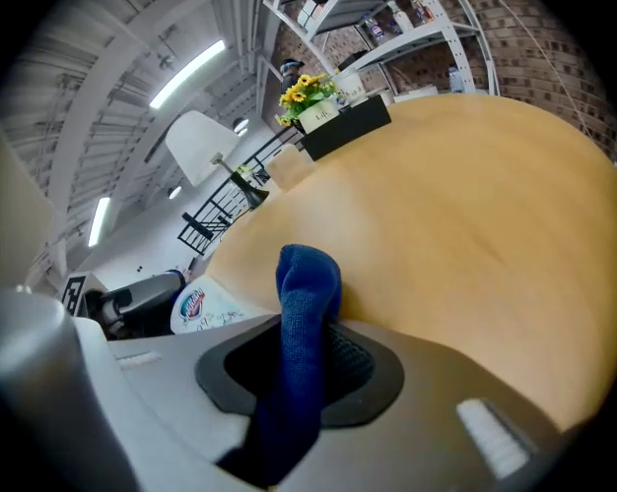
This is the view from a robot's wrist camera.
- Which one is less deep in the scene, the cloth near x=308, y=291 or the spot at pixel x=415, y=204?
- the cloth near x=308, y=291
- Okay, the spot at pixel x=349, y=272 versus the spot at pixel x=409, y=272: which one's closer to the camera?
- the spot at pixel x=409, y=272
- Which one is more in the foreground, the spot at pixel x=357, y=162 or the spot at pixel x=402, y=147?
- the spot at pixel x=402, y=147
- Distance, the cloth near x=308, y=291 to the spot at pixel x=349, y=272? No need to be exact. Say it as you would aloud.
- six centimetres
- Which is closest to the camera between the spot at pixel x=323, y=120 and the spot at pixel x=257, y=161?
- the spot at pixel x=323, y=120
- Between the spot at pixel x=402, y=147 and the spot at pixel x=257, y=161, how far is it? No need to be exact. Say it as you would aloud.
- three hundred eighteen centimetres
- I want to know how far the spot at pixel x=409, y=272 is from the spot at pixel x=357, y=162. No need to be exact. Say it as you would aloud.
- twenty-four centimetres
